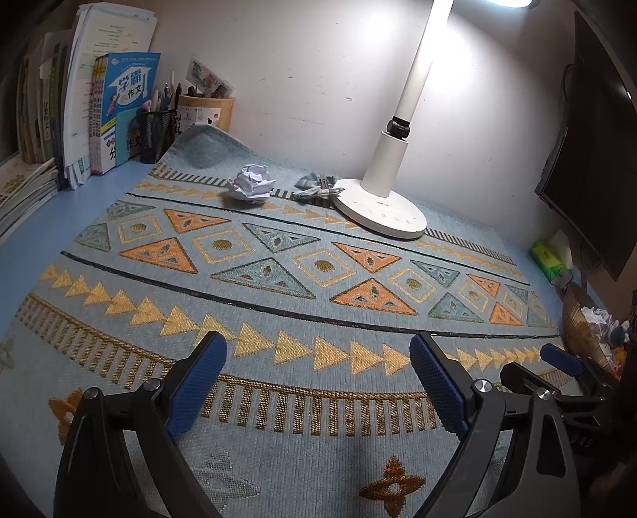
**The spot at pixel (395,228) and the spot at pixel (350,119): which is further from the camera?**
spot at pixel (350,119)

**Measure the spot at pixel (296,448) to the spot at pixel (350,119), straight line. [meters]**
0.437

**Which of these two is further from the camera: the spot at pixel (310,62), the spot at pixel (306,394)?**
spot at pixel (310,62)

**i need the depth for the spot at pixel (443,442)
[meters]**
0.118

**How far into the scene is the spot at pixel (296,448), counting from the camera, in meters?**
0.106

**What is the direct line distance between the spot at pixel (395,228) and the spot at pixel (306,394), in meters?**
0.233

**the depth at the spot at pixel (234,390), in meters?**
0.124

